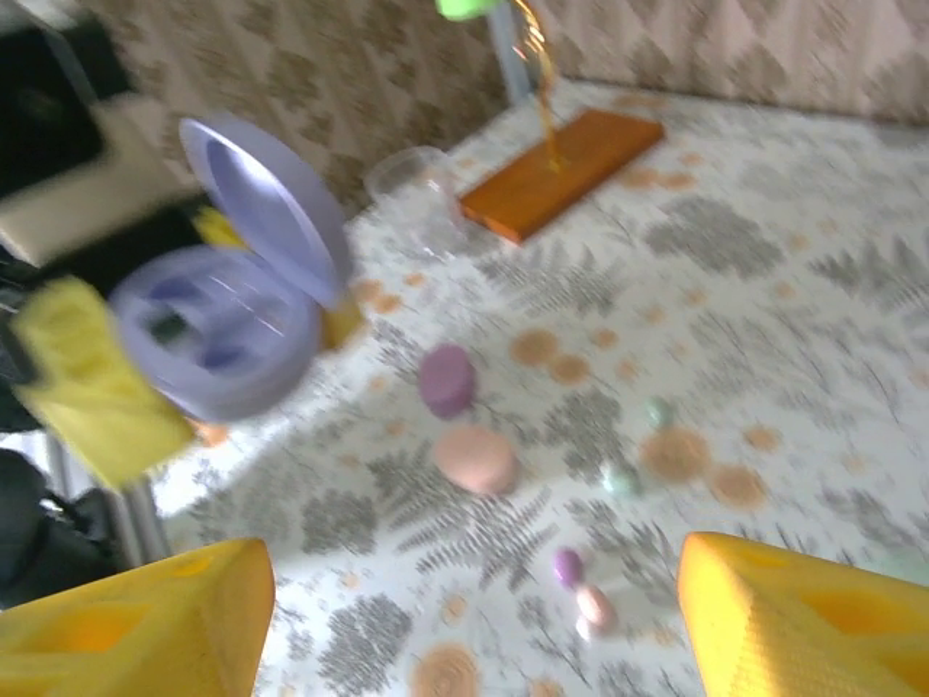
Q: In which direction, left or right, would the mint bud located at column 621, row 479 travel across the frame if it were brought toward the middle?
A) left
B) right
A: A
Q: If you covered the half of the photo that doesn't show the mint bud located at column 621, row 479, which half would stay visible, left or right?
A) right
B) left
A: A
